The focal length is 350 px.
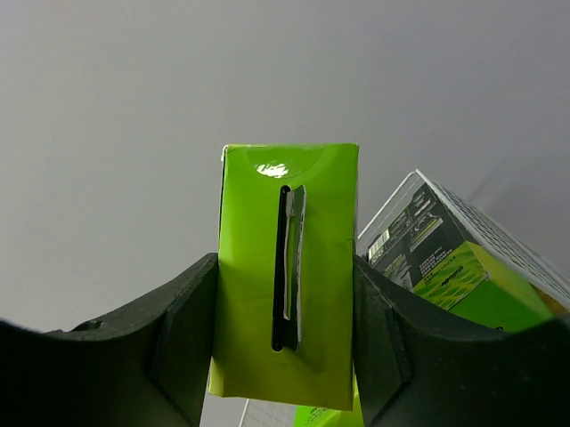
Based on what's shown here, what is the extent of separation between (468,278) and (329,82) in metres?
0.284

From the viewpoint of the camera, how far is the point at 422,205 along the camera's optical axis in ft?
1.053

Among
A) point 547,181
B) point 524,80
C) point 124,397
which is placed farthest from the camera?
point 547,181

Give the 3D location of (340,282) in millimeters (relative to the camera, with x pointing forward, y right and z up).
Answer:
(119, 20, -24)

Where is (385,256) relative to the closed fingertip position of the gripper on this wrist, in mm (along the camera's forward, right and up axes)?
(174, 97, -22)

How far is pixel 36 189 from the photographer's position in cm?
48.6

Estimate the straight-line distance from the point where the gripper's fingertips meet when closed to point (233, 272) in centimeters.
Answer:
2.9

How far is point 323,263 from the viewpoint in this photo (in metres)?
0.120

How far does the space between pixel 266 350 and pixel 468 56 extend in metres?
0.390

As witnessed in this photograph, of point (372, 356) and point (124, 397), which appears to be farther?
point (372, 356)

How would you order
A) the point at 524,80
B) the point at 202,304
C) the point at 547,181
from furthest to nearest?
the point at 547,181 → the point at 524,80 → the point at 202,304

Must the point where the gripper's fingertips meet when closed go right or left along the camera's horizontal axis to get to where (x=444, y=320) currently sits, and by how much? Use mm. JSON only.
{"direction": "right", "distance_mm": 38}

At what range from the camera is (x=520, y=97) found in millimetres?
373

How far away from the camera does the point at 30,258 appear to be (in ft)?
1.716

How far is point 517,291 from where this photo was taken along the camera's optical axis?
0.633ft

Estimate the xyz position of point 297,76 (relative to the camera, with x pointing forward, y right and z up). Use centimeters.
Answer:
(40.7, 1.6, 15.8)

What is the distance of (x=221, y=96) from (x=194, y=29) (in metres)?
0.080

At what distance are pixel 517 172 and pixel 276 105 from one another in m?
0.290

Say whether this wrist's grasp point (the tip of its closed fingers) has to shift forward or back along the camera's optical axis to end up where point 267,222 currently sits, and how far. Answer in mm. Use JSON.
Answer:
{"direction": "back", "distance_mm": 25}

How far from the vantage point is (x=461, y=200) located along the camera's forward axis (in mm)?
364

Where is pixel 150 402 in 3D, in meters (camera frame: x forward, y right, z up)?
(0.073, -0.028, -0.040)

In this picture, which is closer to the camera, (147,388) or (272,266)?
(147,388)

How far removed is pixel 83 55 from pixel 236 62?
0.192 meters

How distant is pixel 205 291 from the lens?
11.8 cm

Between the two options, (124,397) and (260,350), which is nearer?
(124,397)

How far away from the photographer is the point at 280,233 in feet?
0.396

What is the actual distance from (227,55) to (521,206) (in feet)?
1.279
